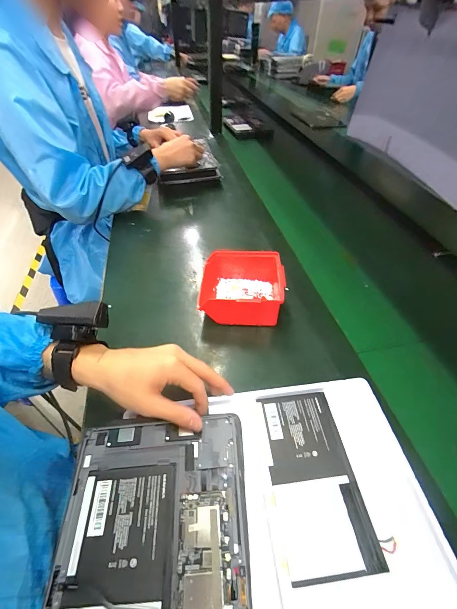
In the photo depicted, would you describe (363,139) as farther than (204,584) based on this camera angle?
Yes

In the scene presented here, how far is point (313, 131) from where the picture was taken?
1341mm

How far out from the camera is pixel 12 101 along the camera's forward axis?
0.512 m

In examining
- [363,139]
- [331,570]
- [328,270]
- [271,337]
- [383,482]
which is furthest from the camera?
[363,139]

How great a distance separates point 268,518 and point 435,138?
0.945m

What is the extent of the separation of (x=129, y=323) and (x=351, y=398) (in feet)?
1.230

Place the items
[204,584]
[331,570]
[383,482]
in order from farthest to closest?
[383,482] > [331,570] > [204,584]

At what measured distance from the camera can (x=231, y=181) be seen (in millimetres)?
858

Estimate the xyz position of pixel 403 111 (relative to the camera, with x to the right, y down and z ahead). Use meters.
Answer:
(0.457, -0.506, 0.732)

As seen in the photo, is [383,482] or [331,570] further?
[383,482]

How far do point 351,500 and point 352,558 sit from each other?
0.046 m

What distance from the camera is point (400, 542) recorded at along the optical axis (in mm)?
270

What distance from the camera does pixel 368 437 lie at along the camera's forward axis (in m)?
0.330

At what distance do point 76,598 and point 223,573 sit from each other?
0.123m

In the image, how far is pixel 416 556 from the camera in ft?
0.857

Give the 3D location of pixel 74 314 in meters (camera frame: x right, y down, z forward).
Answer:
(-0.177, 0.011, 0.321)

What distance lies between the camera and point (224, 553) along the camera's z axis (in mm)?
244

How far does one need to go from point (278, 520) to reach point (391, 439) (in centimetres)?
15.7

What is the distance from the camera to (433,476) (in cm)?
32.8

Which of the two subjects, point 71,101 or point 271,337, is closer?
point 271,337

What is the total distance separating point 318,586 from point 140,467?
0.644 ft

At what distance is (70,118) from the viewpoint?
0.607m

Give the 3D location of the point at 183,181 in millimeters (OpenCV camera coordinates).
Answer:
(-129, -350, 793)
